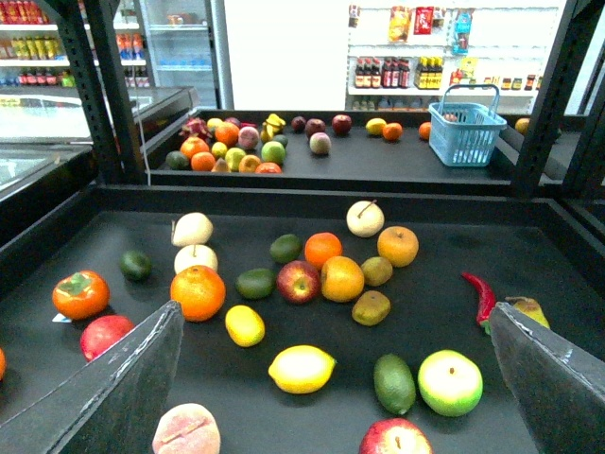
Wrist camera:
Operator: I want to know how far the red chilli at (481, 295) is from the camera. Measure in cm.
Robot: roughly 73.3 centimetres
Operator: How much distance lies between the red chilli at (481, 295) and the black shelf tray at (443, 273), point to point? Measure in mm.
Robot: roughly 98 millimetres
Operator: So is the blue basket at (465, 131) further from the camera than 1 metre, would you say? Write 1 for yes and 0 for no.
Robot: 1
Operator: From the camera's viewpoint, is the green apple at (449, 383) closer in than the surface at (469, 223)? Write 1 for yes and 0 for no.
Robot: 1
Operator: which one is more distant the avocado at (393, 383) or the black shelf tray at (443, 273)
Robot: the black shelf tray
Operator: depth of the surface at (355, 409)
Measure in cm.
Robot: roughly 53.5 centimetres
